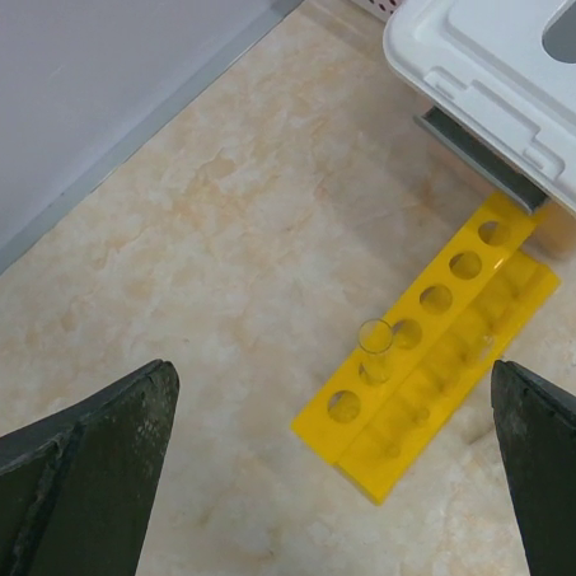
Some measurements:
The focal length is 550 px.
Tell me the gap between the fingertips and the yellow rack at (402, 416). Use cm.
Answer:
Roughly 29.3 centimeters.
